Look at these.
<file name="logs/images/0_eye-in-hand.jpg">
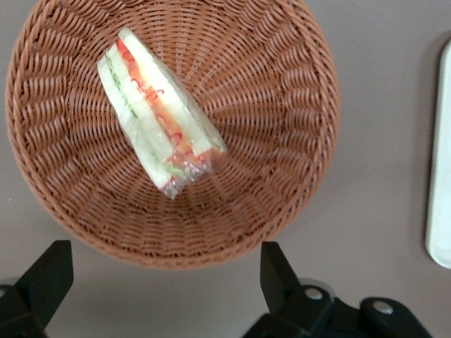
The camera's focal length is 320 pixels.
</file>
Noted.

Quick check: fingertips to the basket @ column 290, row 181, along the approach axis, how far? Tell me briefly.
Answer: 142 millimetres from the fingertips.
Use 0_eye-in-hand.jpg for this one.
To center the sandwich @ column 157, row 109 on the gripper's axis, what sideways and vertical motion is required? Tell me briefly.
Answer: 13 millimetres left and 64 millimetres up, then it's aligned.
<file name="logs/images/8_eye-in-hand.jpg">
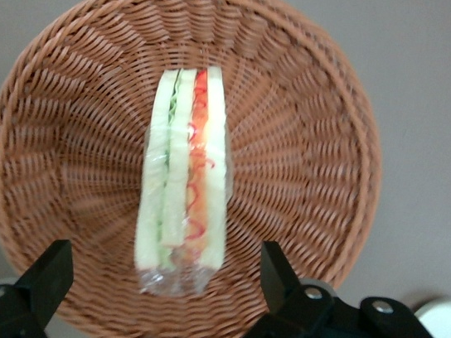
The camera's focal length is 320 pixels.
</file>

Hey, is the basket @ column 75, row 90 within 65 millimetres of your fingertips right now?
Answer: no
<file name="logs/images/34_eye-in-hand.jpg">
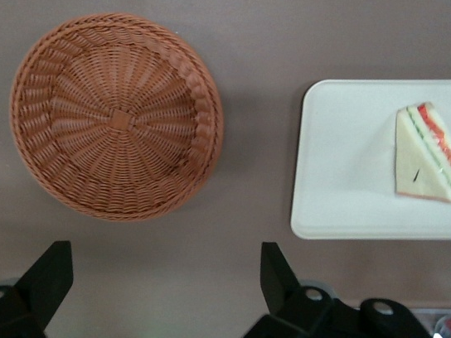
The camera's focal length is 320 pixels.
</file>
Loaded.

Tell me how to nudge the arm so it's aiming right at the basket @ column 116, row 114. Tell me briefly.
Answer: You'd go 99 millimetres left and 42 millimetres up.
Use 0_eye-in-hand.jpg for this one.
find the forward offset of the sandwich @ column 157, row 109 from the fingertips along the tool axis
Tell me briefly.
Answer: Roughly 82 millimetres ahead of the tips.
